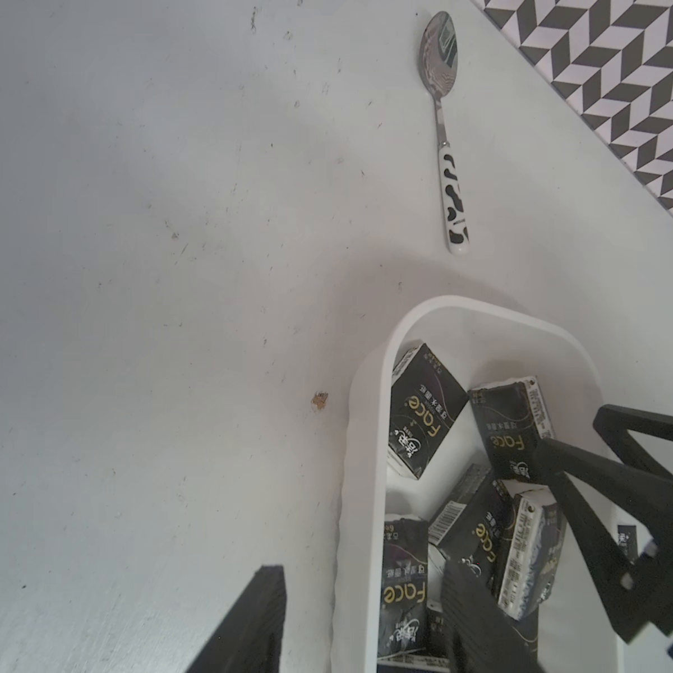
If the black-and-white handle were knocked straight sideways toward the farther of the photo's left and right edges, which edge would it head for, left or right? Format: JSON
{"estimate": "left"}

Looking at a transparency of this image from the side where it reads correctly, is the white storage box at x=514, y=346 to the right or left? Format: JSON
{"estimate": "right"}

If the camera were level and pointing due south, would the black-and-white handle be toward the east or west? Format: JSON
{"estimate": "west"}

